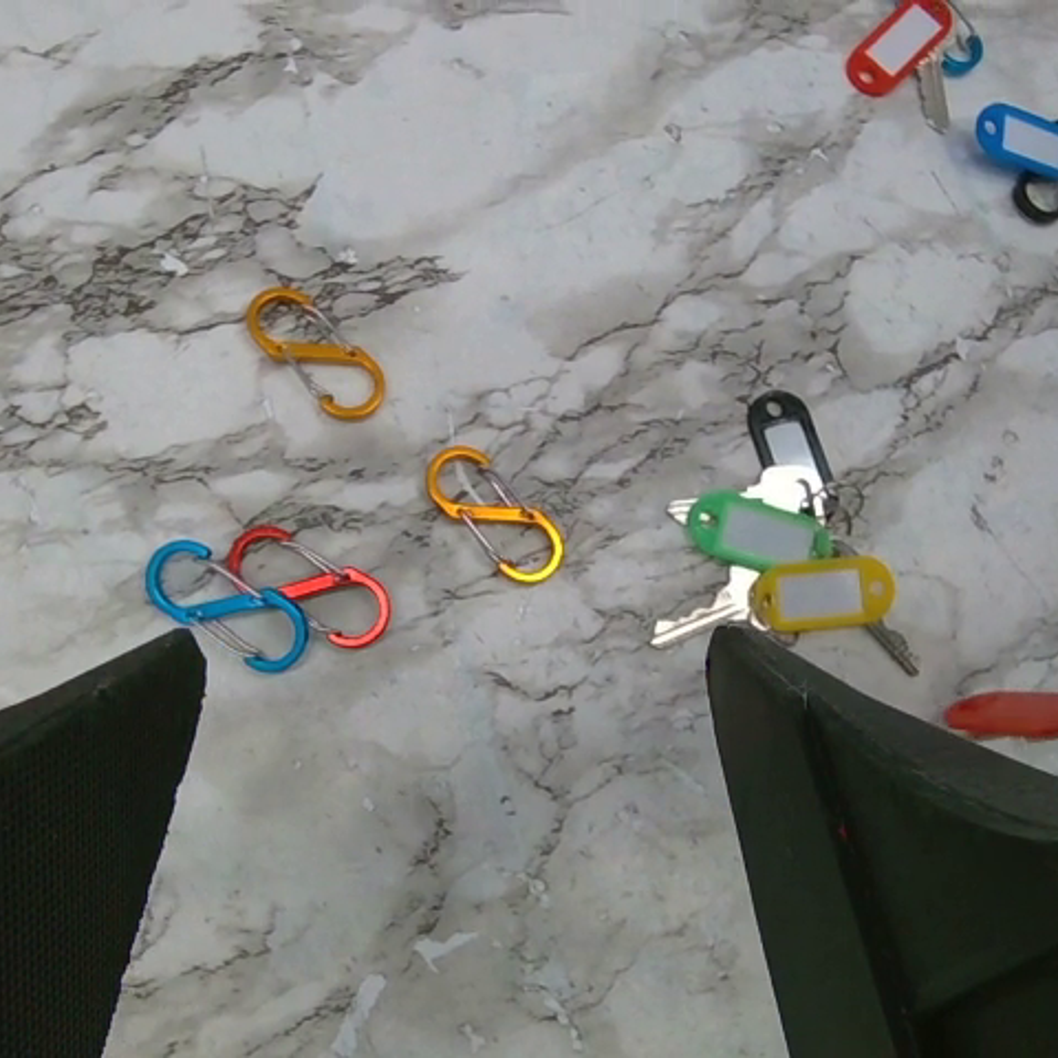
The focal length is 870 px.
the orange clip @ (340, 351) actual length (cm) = 5
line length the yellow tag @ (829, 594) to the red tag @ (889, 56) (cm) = 22
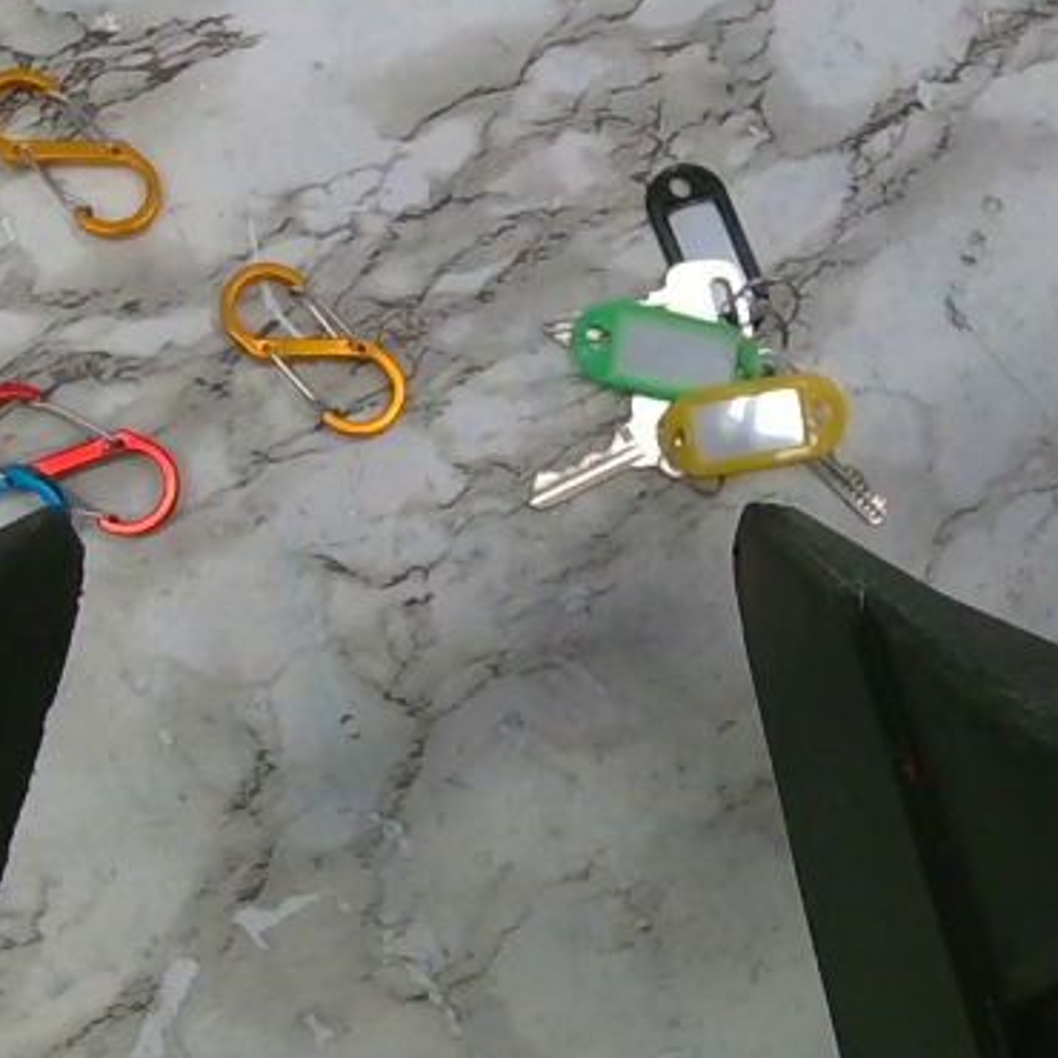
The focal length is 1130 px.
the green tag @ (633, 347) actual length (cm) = 5
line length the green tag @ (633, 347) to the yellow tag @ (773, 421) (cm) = 4
